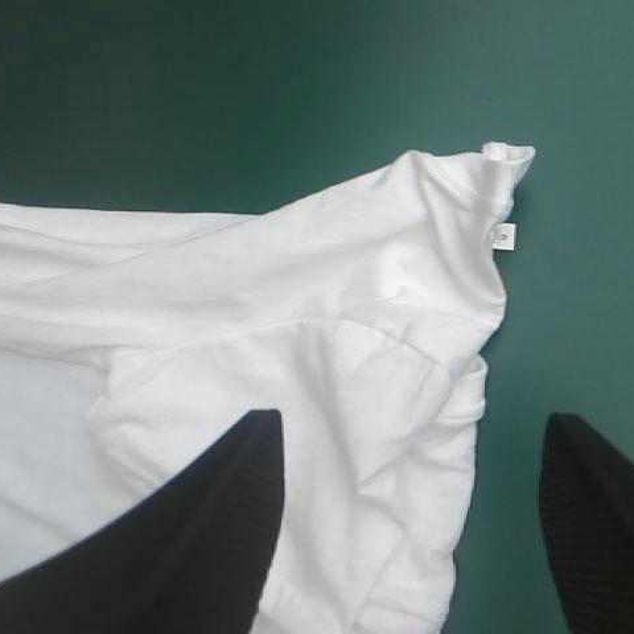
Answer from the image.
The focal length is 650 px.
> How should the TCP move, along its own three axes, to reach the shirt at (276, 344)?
7.5 centimetres to the left, then 8.9 centimetres down, then 23.2 centimetres forward
